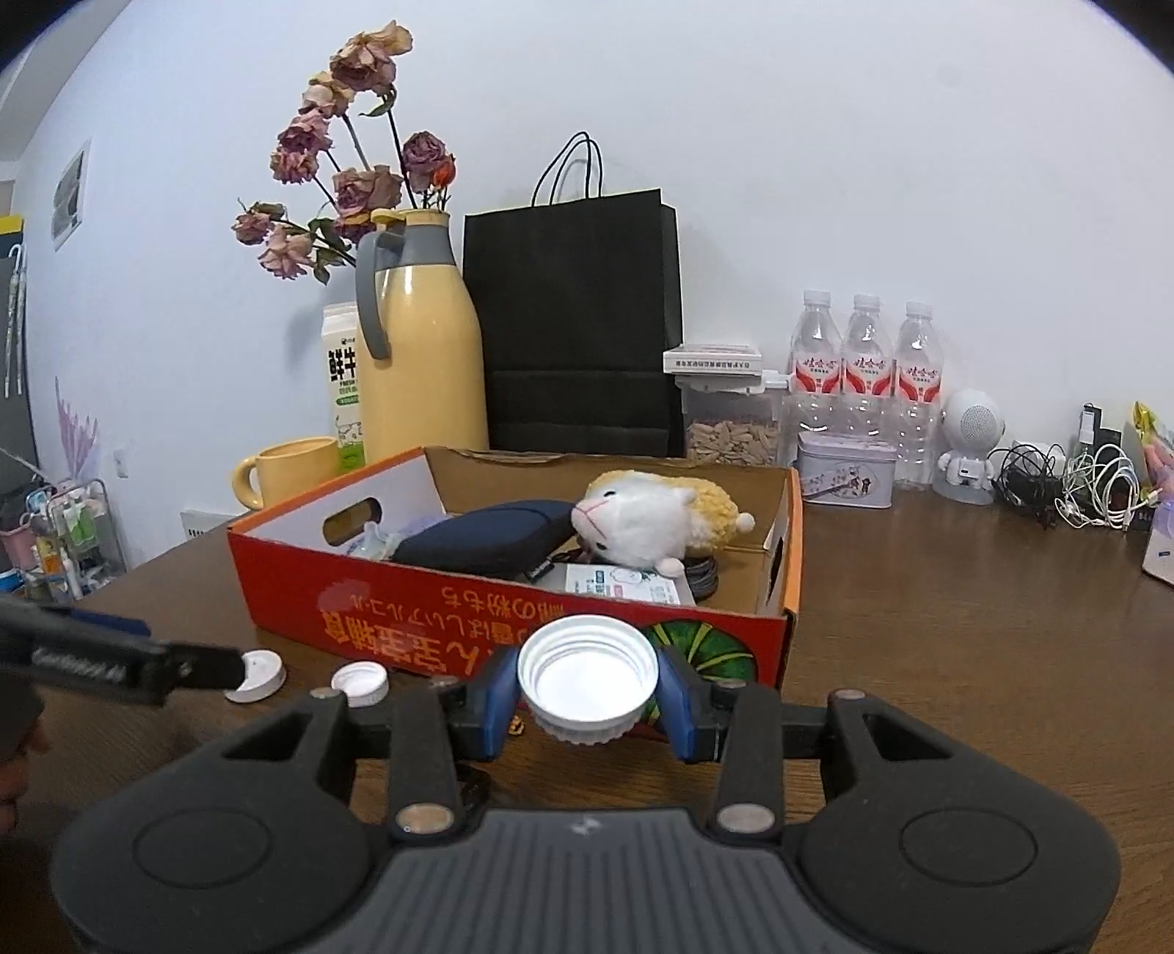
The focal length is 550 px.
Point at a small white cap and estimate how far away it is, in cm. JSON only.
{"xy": [263, 664], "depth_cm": 26.5}
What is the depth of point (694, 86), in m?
0.516
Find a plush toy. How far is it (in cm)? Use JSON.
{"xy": [642, 521], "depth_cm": 27.7}
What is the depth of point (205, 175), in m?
0.775
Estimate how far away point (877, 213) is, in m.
0.513
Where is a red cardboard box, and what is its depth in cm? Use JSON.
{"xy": [405, 617], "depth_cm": 25.2}
